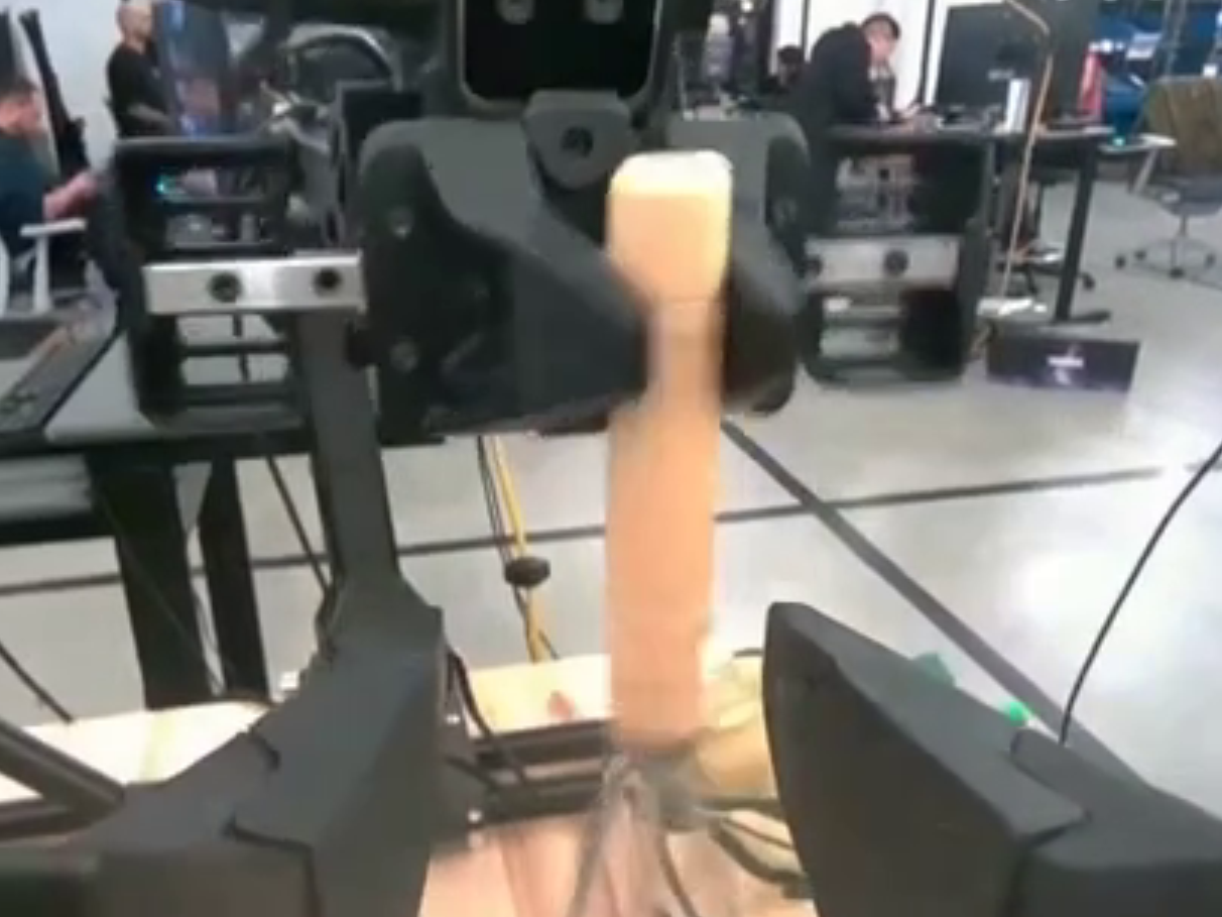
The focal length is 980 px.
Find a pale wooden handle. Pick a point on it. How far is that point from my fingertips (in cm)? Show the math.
Where the fingertips would meet: at (613, 644), depth ~ 10.9 cm
Pale wooden handle: at (669, 186), depth ~ 13.5 cm
Forward = object depth - fingertip depth = 13.5 - 10.9 = 2.6 cm
Right of the fingertips ~ 1.0 cm
Down from the fingertips ~ -5.9 cm
Total distance = sqrt(forward**2 + right**2 + down**2) = sqrt(2.6**2 + 1.0**2 + (-5.9)**2) = 6.5 cm
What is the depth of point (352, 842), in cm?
6.5
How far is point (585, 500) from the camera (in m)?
3.24
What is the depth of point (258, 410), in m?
0.21
